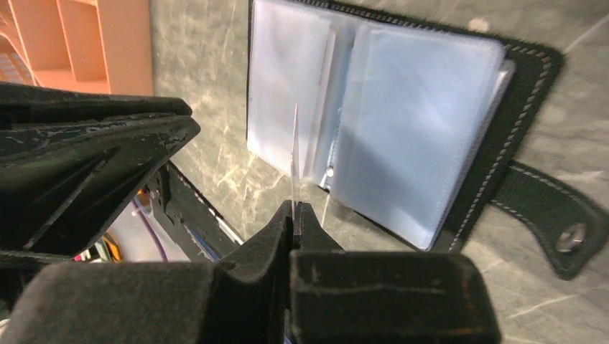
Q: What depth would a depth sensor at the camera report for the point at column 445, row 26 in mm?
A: 122 millimetres.
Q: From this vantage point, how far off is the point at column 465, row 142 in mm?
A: 122 millimetres.
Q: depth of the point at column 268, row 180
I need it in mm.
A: 238 millimetres.
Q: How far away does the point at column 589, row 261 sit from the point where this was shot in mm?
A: 113 millimetres.
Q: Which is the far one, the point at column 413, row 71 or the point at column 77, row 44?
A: The point at column 77, row 44.
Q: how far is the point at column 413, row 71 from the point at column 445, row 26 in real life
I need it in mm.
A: 21 millimetres.
